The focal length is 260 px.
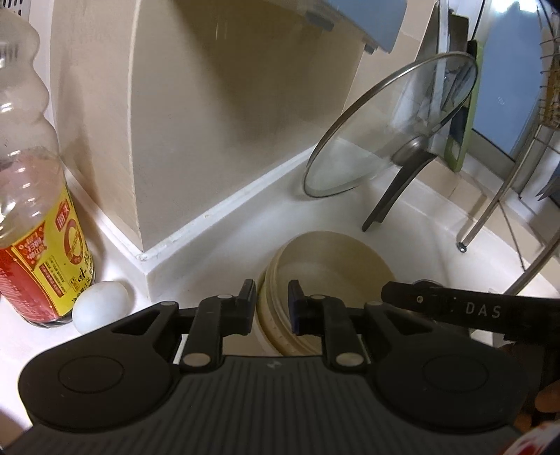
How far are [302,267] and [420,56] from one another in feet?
1.534

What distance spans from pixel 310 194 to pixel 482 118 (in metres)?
0.531

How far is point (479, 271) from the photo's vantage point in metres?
0.416

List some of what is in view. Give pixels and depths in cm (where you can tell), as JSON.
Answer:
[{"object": "sauce bottle", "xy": [32, 210]}, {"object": "white egg", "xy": [102, 306], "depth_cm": 17.8}, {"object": "white counter", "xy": [224, 245], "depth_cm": 30.2}, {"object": "green board", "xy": [462, 133], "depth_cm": 39.2}]

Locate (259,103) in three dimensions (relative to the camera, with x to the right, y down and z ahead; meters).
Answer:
(-0.013, -0.114, 0.232)

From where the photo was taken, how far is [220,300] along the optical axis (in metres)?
0.100

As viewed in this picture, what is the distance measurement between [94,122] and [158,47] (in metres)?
0.085

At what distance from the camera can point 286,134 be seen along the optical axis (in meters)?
0.328

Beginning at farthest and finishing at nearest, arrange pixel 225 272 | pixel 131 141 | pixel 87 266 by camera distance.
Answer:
pixel 225 272 → pixel 87 266 → pixel 131 141

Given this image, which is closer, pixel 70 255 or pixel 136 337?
pixel 136 337

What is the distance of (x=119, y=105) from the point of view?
126mm

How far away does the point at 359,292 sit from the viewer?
21.7 cm

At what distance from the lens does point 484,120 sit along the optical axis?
0.463 m

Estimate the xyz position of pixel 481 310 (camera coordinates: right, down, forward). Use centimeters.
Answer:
(11.0, 4.6, 10.0)

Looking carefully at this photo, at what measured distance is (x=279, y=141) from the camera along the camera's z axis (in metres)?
0.322

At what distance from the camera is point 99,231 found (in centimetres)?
21.8

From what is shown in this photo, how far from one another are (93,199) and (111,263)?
0.071 m

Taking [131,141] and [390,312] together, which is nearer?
[390,312]
